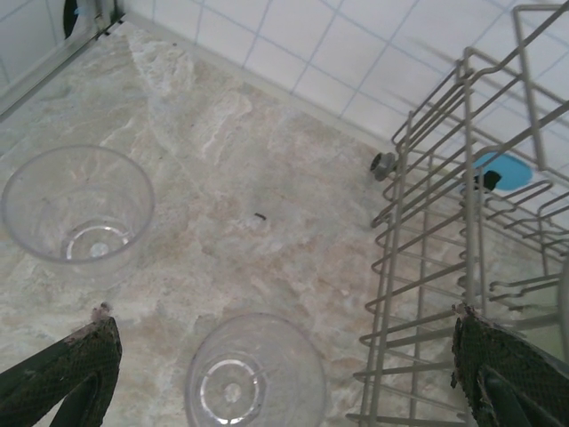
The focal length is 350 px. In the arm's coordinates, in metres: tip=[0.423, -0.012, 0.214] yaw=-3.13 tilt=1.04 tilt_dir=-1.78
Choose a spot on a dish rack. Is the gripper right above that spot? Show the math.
Dish rack: pixel (459, 240)
Going straight down, the gripper lands at: (193, 386)
Offset right in the picture ~ 0.303 m
Offset up in the picture ~ 0.166 m
Picture right, in the arm's axes = (cos(yaw), sin(yaw)) = (cos(-3.13), sin(-3.13)) = (-1.000, -0.012)
Picture up, in the arm's axes = (-sin(yaw), cos(yaw)) = (0.012, -1.000)
Move = offset right * picture right + offset up * picture up = 0.303 * (-1.000, -0.012) + 0.166 * (0.012, -1.000) = (-0.301, -0.170) m
Goal = tip + move = (0.423, -0.012) + (-0.301, -0.170) = (0.122, -0.182) m
Distance to move = sqrt((-0.301)**2 + (-0.170)**2) = 0.346 m
Lined up (within 0.02 m)? 0.346 >= 0.02, so no
